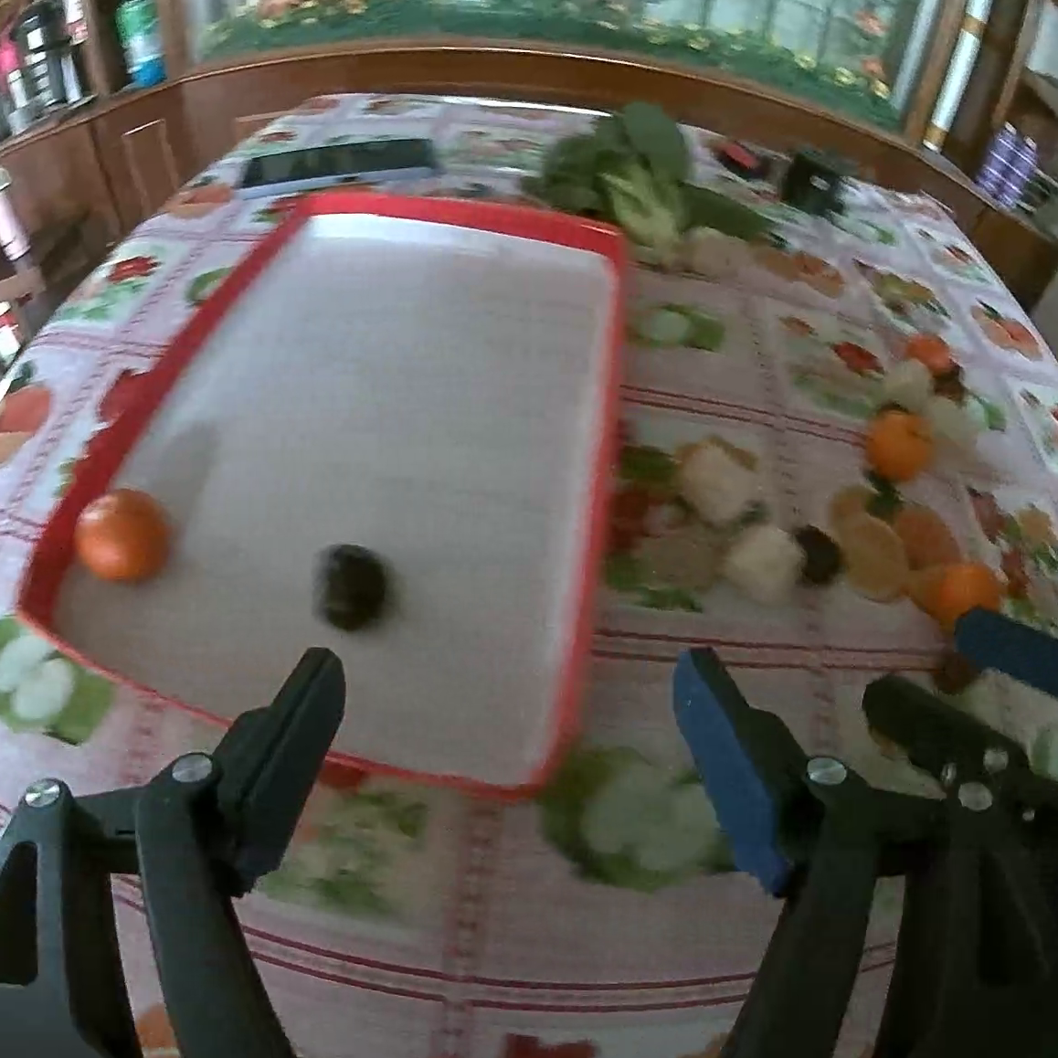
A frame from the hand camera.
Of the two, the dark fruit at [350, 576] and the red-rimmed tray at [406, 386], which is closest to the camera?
The dark fruit sits closer.

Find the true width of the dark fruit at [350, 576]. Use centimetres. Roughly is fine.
Somewhere near 2 centimetres.

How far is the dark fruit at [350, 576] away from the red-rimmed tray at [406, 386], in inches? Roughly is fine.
About 4 inches.

